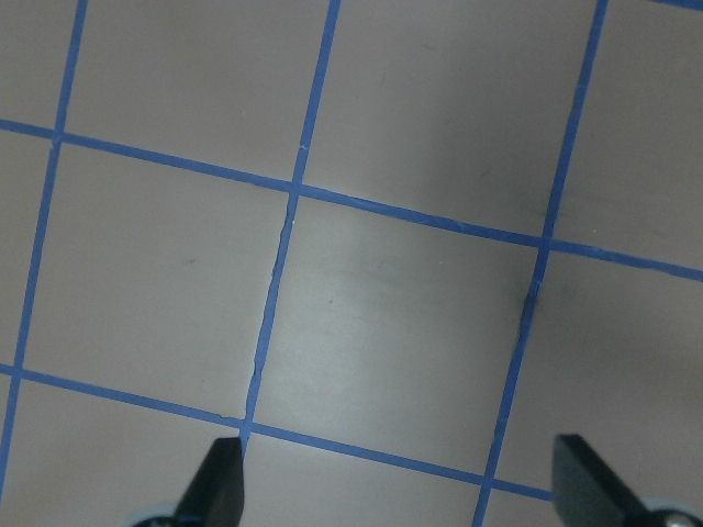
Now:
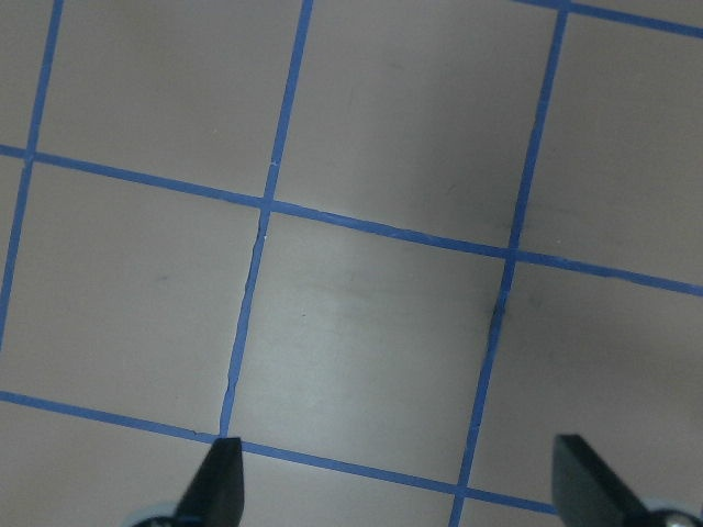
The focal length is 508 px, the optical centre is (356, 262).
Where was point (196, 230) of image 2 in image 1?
[223, 213]
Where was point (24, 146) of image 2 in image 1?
[52, 126]
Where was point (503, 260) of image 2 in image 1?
[536, 249]
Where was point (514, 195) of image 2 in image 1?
[549, 183]
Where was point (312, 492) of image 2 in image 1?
[337, 479]
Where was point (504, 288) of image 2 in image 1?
[537, 277]
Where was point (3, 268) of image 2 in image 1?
[32, 249]
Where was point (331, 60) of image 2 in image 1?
[363, 41]
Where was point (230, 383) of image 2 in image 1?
[256, 368]
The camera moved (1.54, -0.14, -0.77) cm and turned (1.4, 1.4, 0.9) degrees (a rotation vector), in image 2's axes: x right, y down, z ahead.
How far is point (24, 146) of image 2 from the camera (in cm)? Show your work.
In image 1: (52, 126)
Lens distortion: small
Corrected for the turn = (52, 126) rotated by (-1.4, -1.4, -0.9) degrees = (35, 142)
Shift in x = 35 - 24 = 11 px
Pixels from centre = 35 - 356 = -321 px
Depth = (focal length × move right - pixels from centre × move ahead) / shift = (508 × 1.54 - (-321) × (-0.77)) / 11 = (782.32 - 247.17) / 11 = 535.15 / 11 = 48.6 cm
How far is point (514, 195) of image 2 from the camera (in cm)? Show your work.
In image 1: (549, 183)
Lens distortion: small
Corrected for the turn = (549, 183) rotated by (-1.4, -1.4, -0.9) degrees = (533, 193)
Shift in x = 533 - 514 = 19 px
Pixels from centre = 533 - 356 = 177 px
Depth = (focal length × move right - pixels from centre × move ahead) / shift = (508 × 1.54 - 177 × (-0.77)) / 19 = (782.32 - (-136.29)) / 19 = 918.61 / 19 = 48.3 cm
